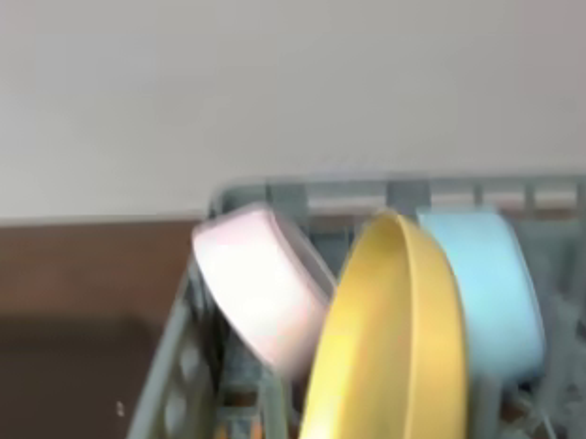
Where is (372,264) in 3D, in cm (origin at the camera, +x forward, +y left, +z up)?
(30.0, -3.8, -2.2)

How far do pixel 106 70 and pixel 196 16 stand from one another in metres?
0.102

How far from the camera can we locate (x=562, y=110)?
0.600 m

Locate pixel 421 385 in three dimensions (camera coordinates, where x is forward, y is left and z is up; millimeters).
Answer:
(166, -35, -45)

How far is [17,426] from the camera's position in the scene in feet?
1.304

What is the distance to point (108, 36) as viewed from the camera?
1.858 ft

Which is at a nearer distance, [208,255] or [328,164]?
[208,255]

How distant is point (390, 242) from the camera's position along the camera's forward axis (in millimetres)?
275

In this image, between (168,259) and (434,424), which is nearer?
(434,424)

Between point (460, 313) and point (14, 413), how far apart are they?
0.346m

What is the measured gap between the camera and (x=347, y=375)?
12.63 inches

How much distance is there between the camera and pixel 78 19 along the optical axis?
0.560 meters

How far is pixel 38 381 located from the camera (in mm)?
436

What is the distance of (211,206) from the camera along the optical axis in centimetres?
45.2

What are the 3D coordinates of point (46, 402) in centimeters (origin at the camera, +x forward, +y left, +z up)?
(41.7, 17.3, -12.8)

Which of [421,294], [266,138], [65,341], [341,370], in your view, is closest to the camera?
[421,294]

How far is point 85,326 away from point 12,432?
109mm

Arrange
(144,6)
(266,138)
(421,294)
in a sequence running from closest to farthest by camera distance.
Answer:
(421,294) → (144,6) → (266,138)

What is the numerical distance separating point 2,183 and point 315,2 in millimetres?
370

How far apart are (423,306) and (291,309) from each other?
16.8cm

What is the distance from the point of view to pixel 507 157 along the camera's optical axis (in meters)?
0.621

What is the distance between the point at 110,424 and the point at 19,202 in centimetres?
34.1

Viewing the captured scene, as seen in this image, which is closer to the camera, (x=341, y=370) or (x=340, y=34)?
(x=341, y=370)
